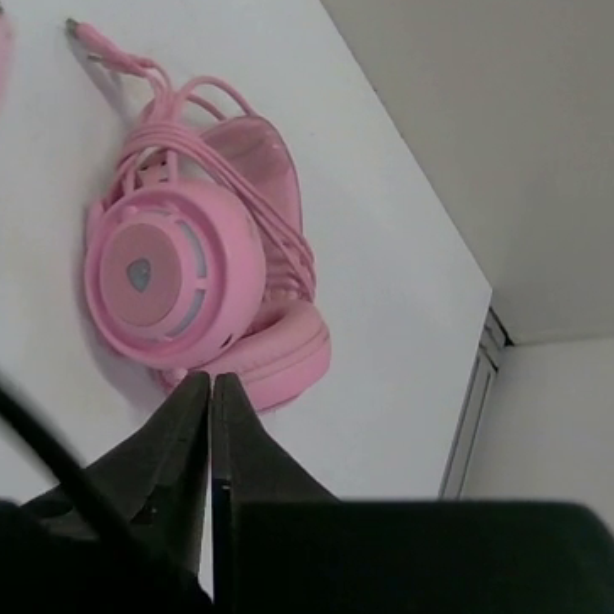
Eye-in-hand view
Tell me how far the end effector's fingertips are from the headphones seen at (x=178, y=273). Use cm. The distance separating the headphones seen at (x=178, y=273) from the fingertips is 18.8 centimeters.
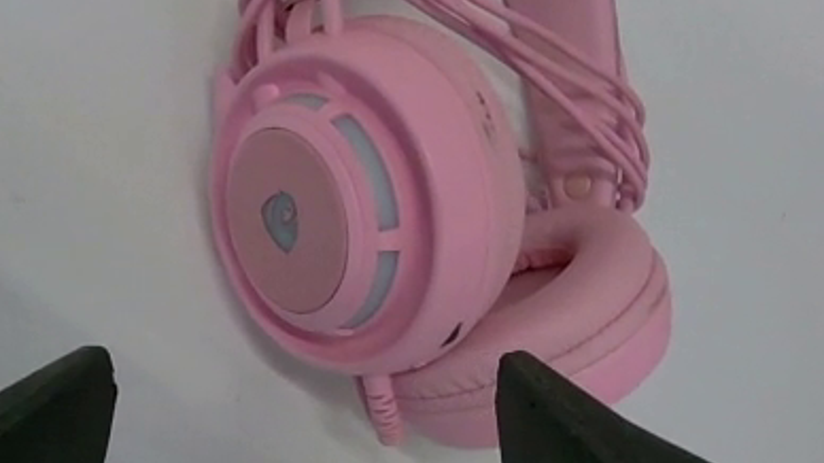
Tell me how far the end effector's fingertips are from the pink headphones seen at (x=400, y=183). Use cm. The distance separating the pink headphones seen at (x=400, y=183) from the fingertips is 8.1 centimeters.
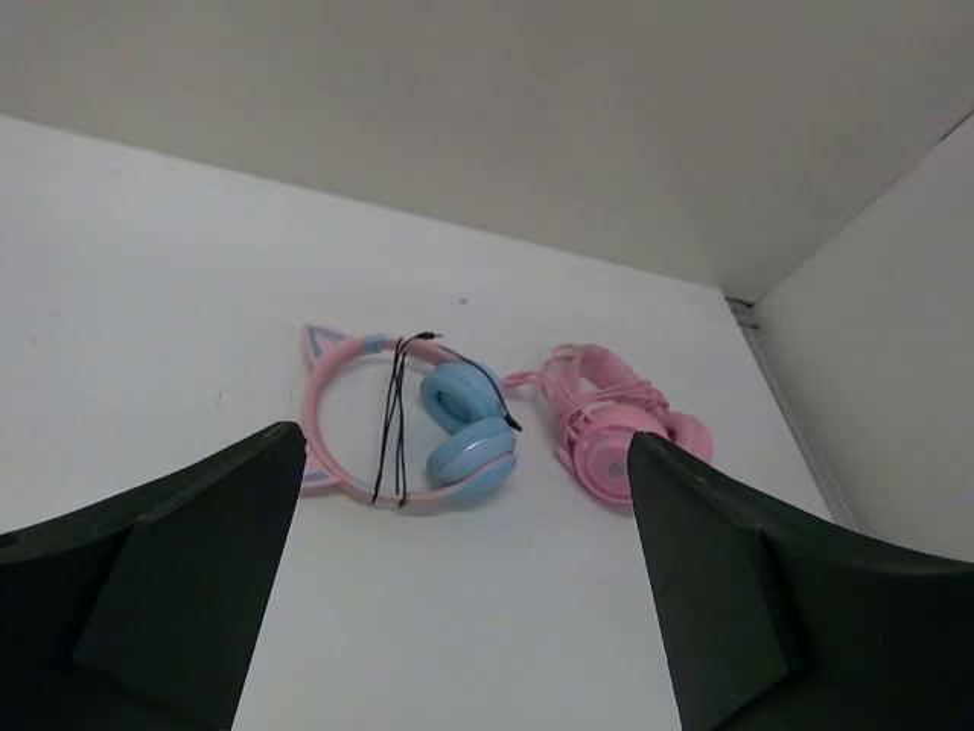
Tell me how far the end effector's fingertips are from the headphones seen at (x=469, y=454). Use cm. The distance separating the headphones seen at (x=469, y=454) from the fingertips is 39.5 centimeters.
